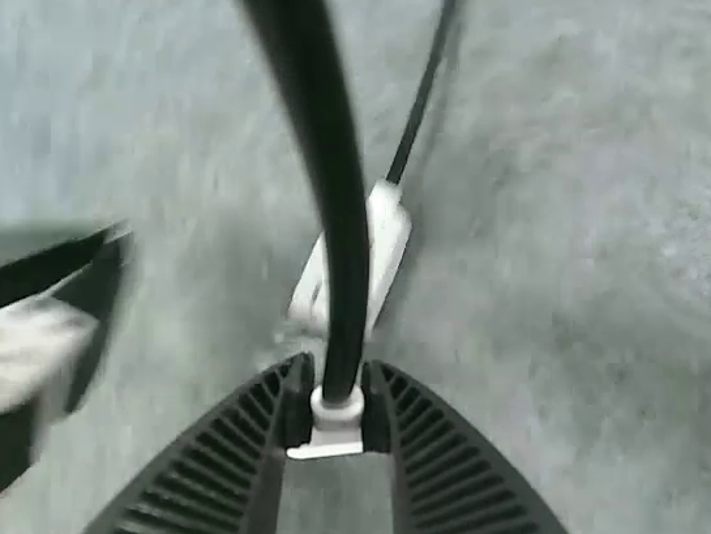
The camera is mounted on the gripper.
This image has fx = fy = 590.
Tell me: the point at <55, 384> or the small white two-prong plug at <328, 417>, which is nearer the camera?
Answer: small white two-prong plug at <328, 417>
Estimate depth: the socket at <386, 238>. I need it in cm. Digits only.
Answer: 21.9
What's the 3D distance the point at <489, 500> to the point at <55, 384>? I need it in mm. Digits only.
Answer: 111
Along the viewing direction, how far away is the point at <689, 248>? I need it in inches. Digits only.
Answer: 8.2
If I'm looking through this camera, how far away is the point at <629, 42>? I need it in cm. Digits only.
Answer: 23.1
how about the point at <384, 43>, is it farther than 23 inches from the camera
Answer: No
